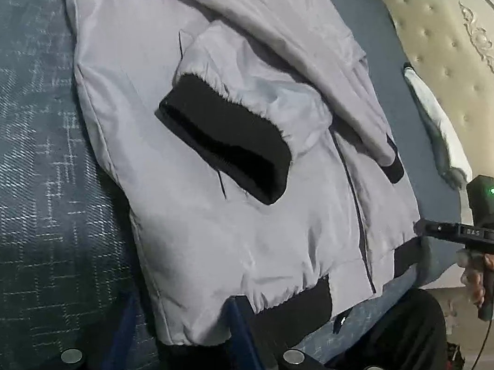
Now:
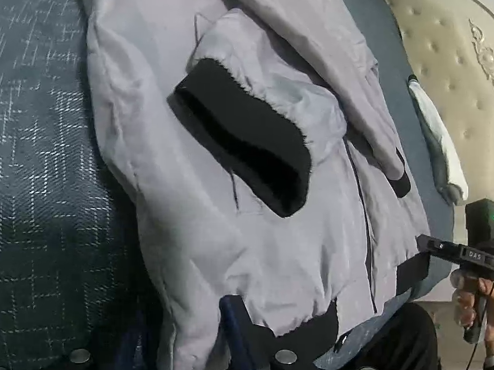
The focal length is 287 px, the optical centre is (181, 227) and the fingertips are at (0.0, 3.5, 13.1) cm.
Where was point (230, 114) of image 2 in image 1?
[208, 119]
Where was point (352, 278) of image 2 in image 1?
[344, 258]
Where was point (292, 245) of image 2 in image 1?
[279, 228]
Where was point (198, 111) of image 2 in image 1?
[181, 121]
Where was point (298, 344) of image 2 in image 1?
[289, 319]
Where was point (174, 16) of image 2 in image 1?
[159, 37]
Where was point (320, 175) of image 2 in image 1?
[303, 165]
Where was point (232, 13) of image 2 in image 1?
[214, 26]
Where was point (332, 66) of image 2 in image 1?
[312, 63]
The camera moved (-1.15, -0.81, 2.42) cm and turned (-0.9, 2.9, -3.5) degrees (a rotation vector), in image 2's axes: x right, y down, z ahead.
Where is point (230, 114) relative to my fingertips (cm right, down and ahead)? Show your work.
In image 1: (208, 119)
Lens distortion: small
With the camera's turn undone = (208, 119) rotated by (0.9, -2.9, 3.5) degrees = (200, 116)
Disparity in x = 200 - 230 = -30 px
Pixels from centre = 200 - 181 = 19 px
Depth = (focal length × move right - pixels from centre × move ahead) / disparity = (287 × (-1.15) - 19 × 2.42) / (-30) = (-330.05 - 45.98) / (-30) = -376.03 / (-30) = 12.5 cm
Right of the camera ≈ 2.2 cm
Down from the camera ≈ -5.3 cm
Offset = (right, down, depth) - fingertips = (2.2, -5.3, 12.5) - (0.0, 3.5, 13.1) = (2.2, -8.8, -0.6) cm
Is that point where the fingertips would close? no
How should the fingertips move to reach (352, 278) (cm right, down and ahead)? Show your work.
In image 1: (344, 258)
Lens distortion: too large to triangulate
Depth by eye ≈ 19.7 cm
Right of the camera ≈ 13.6 cm
Down from the camera ≈ 4.1 cm
Offset = (right, down, depth) - fingertips = (13.6, 4.1, 19.7) - (0.0, 3.5, 13.1) = (13.6, 0.6, 6.6) cm
Is that point where the fingertips would close? no
